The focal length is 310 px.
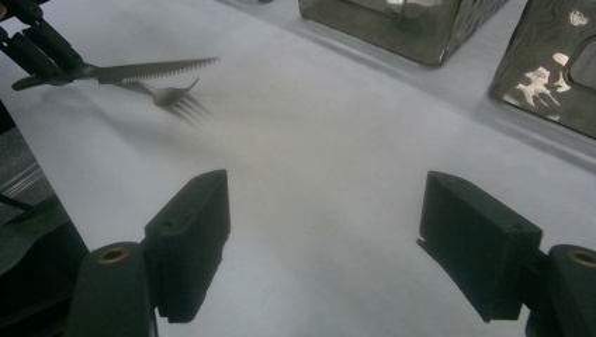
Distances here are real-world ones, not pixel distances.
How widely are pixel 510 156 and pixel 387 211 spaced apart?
8.5 cm

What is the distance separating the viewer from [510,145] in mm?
189

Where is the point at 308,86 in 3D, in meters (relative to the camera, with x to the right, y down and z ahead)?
(0.009, -0.066, 0.245)

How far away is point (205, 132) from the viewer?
233 millimetres

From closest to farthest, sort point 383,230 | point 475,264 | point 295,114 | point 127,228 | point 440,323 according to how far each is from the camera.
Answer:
point 475,264 → point 440,323 → point 383,230 → point 127,228 → point 295,114

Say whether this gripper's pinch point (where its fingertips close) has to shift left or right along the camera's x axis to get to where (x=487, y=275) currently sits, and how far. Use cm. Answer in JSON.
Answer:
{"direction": "right", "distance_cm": 3.6}

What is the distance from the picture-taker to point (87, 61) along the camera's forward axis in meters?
0.32

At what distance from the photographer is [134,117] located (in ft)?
0.84

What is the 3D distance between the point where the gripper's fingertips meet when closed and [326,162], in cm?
9.0

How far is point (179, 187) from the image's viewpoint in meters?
0.21

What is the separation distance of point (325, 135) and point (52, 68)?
21.2 centimetres

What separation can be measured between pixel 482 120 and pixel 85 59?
37.4 centimetres

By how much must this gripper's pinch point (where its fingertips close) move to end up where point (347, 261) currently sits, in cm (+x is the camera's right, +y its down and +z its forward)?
(1.8, 4.4, 5.1)

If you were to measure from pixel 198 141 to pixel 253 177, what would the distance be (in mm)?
58

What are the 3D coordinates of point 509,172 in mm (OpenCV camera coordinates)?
(125, 2, 179)

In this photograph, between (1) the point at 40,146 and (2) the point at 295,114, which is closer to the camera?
(2) the point at 295,114

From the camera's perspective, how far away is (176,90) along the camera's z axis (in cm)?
26.7

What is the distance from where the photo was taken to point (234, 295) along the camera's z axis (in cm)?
16.2

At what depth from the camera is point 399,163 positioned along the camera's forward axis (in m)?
0.19

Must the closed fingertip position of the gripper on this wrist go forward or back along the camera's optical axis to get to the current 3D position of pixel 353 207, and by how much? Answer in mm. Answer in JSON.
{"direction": "forward", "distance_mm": 68}

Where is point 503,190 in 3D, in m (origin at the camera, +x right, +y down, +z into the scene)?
(0.118, 0.012, 0.173)

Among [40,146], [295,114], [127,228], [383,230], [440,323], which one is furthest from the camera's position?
[40,146]

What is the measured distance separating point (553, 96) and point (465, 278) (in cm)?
16.4

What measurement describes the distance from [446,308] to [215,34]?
304 mm

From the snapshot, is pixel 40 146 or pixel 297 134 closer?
pixel 297 134

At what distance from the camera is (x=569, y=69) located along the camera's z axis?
0.17 metres

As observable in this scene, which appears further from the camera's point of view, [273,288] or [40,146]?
[40,146]
